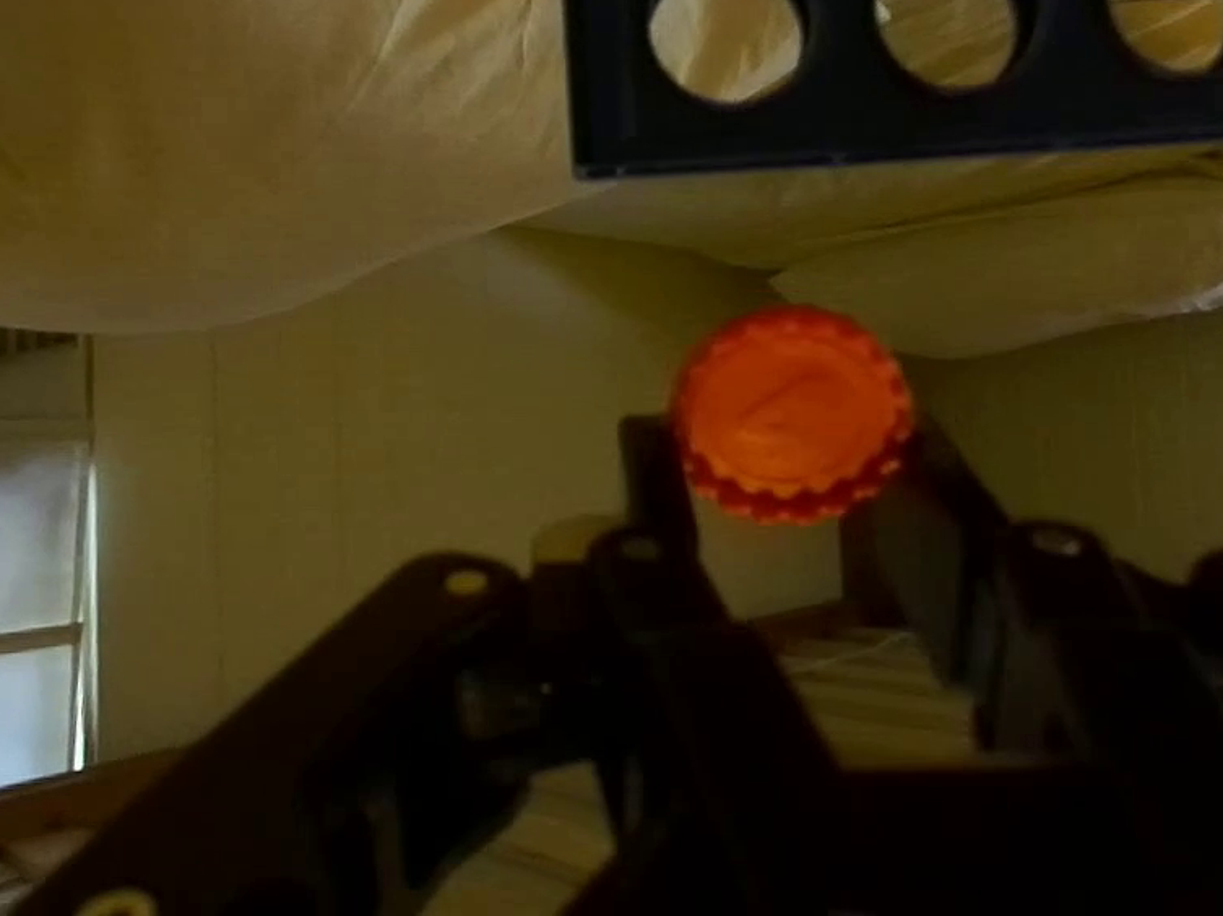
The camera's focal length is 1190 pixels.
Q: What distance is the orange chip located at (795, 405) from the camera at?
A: The z-distance from the camera to the orange chip located at (795, 405) is 161 mm.
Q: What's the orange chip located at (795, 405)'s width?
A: The width across the orange chip located at (795, 405) works out to 32 mm.
